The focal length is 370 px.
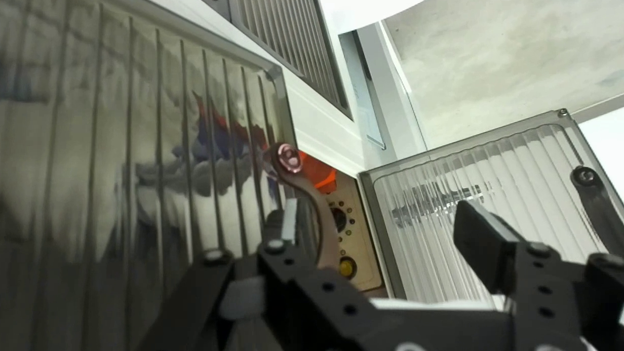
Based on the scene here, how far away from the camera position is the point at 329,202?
400 millimetres

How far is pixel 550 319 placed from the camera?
0.084 m

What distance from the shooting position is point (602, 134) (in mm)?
2509

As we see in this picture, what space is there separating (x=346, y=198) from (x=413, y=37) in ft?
5.058

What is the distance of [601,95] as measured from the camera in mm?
2460

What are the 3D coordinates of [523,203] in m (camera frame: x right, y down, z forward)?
(0.191, 0.025, 0.337)

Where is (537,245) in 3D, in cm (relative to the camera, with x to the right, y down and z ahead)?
(7.4, 2.3, 12.3)

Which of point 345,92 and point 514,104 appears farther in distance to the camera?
point 514,104

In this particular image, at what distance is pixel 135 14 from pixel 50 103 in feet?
0.259

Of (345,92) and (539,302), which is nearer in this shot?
(539,302)

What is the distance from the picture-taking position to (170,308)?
9.2 cm

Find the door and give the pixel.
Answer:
[136,96]

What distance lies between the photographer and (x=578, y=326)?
3.29 inches

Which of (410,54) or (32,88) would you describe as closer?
(32,88)

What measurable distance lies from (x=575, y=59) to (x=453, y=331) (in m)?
2.523

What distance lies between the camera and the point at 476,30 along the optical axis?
5.730 ft

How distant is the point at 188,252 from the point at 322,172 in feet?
0.664

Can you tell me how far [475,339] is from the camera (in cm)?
8.6

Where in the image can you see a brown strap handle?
(329,233)
